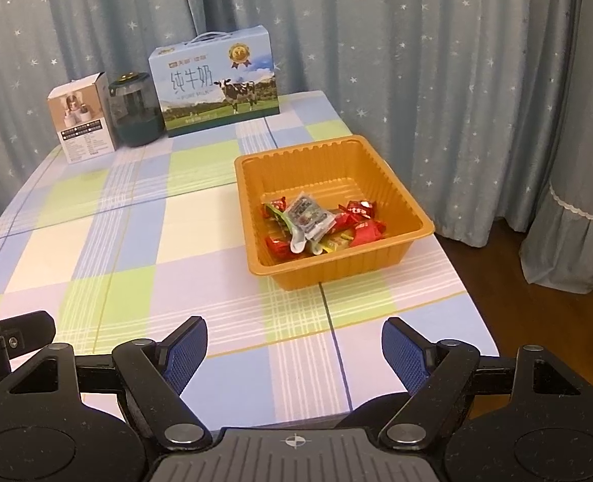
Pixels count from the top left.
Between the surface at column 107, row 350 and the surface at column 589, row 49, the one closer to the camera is the surface at column 107, row 350.
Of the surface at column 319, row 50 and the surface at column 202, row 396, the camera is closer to the surface at column 202, row 396.
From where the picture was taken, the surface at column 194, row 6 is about 31.4 inches away.
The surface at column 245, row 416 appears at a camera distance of 13.4 inches.
